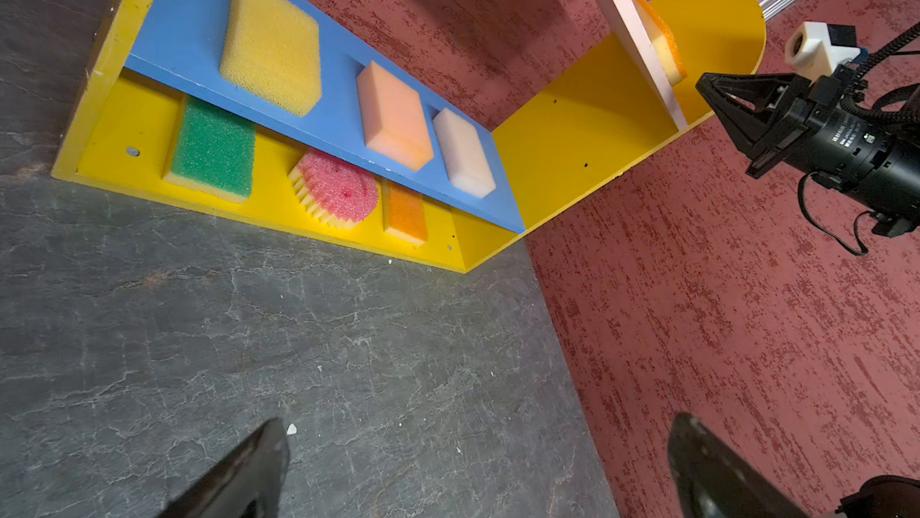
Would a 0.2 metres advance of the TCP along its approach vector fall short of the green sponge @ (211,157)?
Yes.
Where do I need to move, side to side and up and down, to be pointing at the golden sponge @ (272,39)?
0.167 metres to the left and 0.069 metres up, then it's aligned.
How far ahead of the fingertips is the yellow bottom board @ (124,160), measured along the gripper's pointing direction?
About 0.266 metres.
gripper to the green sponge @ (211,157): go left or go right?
Should be left.
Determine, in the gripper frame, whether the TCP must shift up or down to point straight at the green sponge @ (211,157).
To aim directly at the green sponge @ (211,157), the end effector must shift, in its own frame, down.
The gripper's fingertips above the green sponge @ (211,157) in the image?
No.
